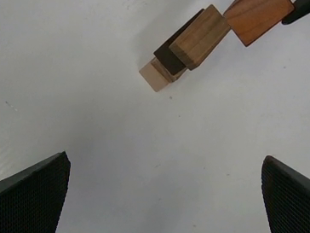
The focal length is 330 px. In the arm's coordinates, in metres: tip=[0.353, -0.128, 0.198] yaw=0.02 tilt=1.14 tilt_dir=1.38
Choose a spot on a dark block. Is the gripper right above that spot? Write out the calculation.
Dark block: pixel (171, 58)
Going straight down, the gripper lands at: (88, 177)
Gap right in the image ≈ 0.059 m
Gap up in the image ≈ 0.109 m
Image right, in the arm's axes = (cos(yaw), sin(yaw)) = (cos(0.02), sin(0.02)) = (1.000, 0.020)
Image up, in the arm's axes = (-sin(yaw), cos(yaw)) = (-0.020, 1.000)
Move = gap right × image right + gap up × image up = 0.059 × (1.000, 0.020) + 0.109 × (-0.020, 1.000) = (0.057, 0.110) m
Goal = tip + move = (0.353, -0.128) + (0.057, 0.110) = (0.410, -0.018) m
Distance to move = √(0.057² + 0.110²) = 0.124 m
Lined up (within 0.02 m)? 0.124 ≥ 0.02, so no
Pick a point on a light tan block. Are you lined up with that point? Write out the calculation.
Light tan block: pixel (199, 37)
Going straight down, the gripper lands at: (88, 177)
Gap right in the image ≈ 0.074 m
Gap up in the image ≈ 0.122 m
Image right, in the arm's axes = (cos(yaw), sin(yaw)) = (cos(0.02), sin(0.02)) = (1.000, 0.020)
Image up, in the arm's axes = (-sin(yaw), cos(yaw)) = (-0.020, 1.000)
Move = gap right × image right + gap up × image up = 0.074 × (1.000, 0.020) + 0.122 × (-0.020, 1.000) = (0.072, 0.123) m
Goal = tip + move = (0.353, -0.128) + (0.072, 0.123) = (0.425, -0.005) m
Distance to move = √(0.072² + 0.123²) = 0.143 m
Lined up (within 0.02 m)? 0.143 ≥ 0.02, so no
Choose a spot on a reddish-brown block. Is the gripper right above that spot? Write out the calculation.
Reddish-brown block: pixel (259, 10)
Going straight down, the gripper lands at: (88, 177)
Gap right in the image ≈ 0.078 m
Gap up in the image ≈ 0.107 m
Image right, in the arm's axes = (cos(yaw), sin(yaw)) = (cos(0.02), sin(0.02)) = (1.000, 0.020)
Image up, in the arm's axes = (-sin(yaw), cos(yaw)) = (-0.020, 1.000)
Move = gap right × image right + gap up × image up = 0.078 × (1.000, 0.020) + 0.107 × (-0.020, 1.000) = (0.076, 0.109) m
Goal = tip + move = (0.353, -0.128) + (0.076, 0.109) = (0.429, -0.019) m
Distance to move = √(0.076² + 0.109²) = 0.133 m
Lined up (within 0.02 m)? 0.133 ≥ 0.02, so no
